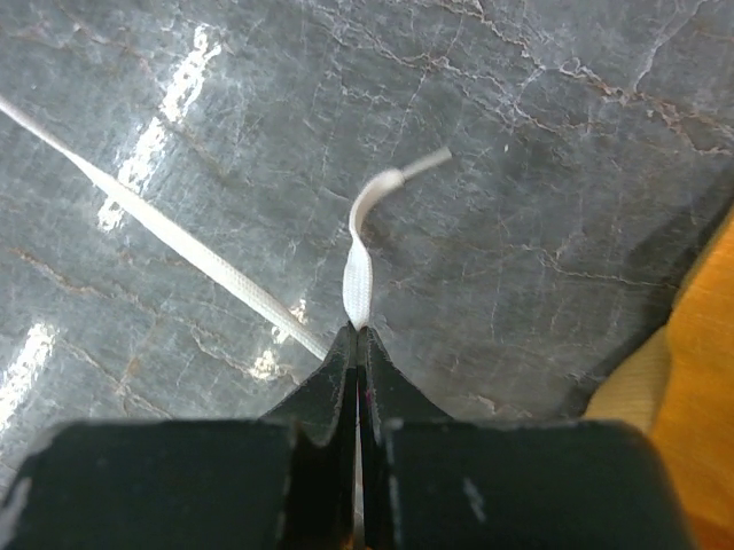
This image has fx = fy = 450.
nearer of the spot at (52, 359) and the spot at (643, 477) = The spot at (643, 477).
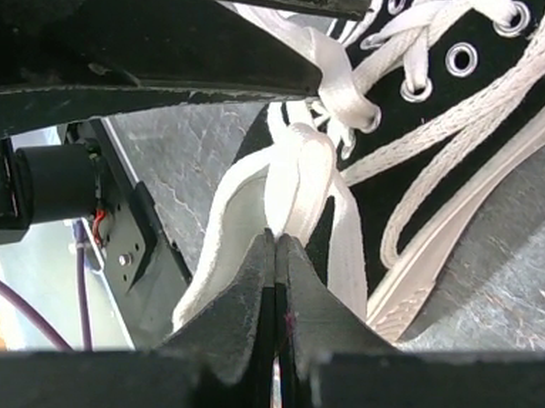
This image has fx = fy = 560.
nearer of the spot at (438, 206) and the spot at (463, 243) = The spot at (438, 206).
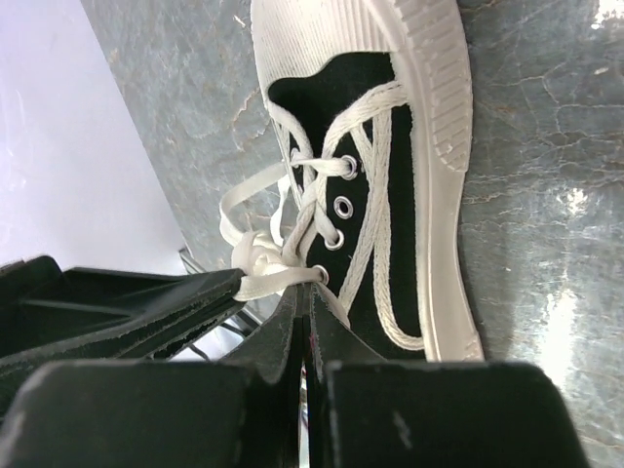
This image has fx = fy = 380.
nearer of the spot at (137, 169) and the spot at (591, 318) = The spot at (591, 318).
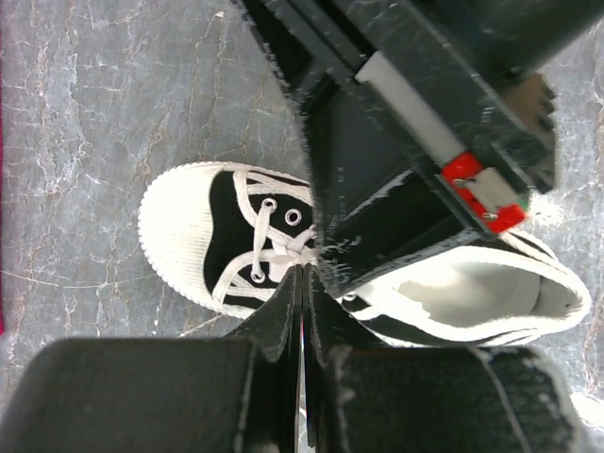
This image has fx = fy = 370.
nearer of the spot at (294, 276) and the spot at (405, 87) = The spot at (405, 87).
